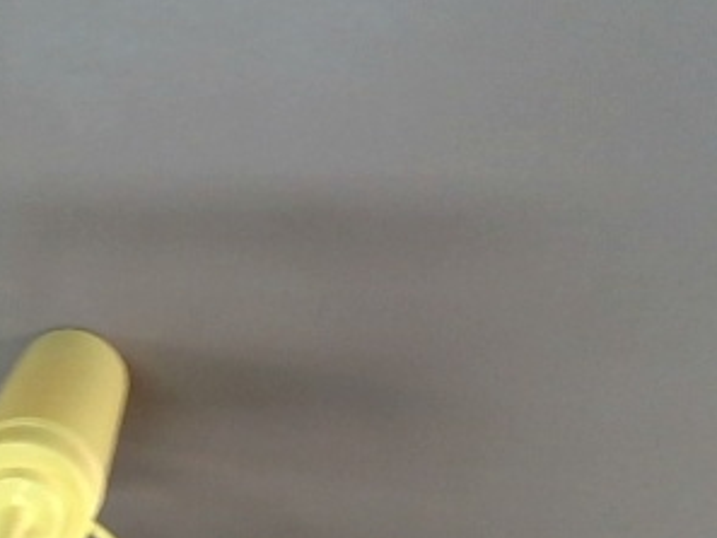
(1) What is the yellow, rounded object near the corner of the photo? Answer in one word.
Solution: Bottle
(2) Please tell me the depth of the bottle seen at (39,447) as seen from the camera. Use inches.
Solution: 15
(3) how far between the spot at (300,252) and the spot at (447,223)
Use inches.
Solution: 3
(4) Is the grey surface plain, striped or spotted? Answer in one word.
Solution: Plain
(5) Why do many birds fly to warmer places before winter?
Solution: They go where food is easier to find during the cold months.
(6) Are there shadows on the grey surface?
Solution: Yes, there are soft shadows.
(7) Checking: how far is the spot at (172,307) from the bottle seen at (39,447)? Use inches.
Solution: 7
